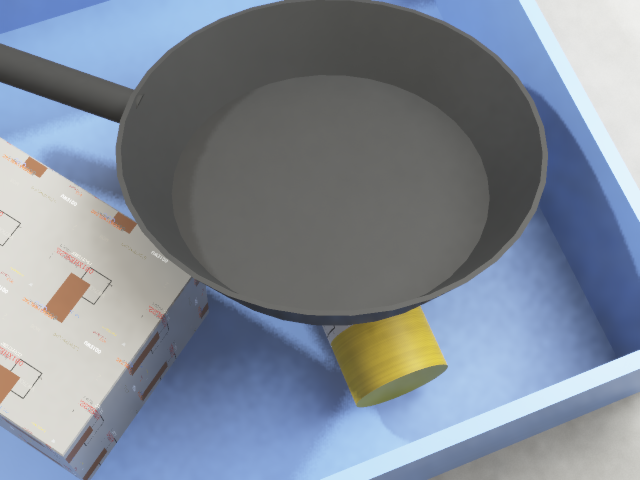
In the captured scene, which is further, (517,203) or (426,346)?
(426,346)

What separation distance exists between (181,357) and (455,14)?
0.30 m

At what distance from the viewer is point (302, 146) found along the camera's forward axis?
0.67 metres

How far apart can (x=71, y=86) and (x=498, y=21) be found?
0.887 feet

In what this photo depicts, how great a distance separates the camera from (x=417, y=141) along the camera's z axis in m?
0.67

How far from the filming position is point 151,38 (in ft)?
2.55

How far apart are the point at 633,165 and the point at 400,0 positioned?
202 mm

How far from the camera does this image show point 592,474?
68.6 centimetres

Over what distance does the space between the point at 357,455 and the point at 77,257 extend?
209 mm

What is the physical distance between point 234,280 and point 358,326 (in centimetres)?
8.6

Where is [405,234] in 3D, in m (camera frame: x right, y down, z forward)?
(0.048, -0.003, 0.629)

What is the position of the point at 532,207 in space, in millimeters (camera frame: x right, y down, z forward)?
(113, -17, 589)

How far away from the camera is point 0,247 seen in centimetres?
61.8

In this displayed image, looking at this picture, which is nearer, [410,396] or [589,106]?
[589,106]

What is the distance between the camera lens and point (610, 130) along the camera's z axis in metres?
0.77

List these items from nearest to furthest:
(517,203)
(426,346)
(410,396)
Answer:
1. (517,203)
2. (426,346)
3. (410,396)

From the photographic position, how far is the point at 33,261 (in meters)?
0.62

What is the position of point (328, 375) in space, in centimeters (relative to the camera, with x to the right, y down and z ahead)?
(0.5, 8.5, 69.6)

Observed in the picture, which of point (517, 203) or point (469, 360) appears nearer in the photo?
point (517, 203)

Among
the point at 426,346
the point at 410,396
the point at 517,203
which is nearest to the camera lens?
the point at 517,203

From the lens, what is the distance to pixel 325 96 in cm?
69.6

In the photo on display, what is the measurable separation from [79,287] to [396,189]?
190 mm

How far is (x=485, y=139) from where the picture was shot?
2.177 feet
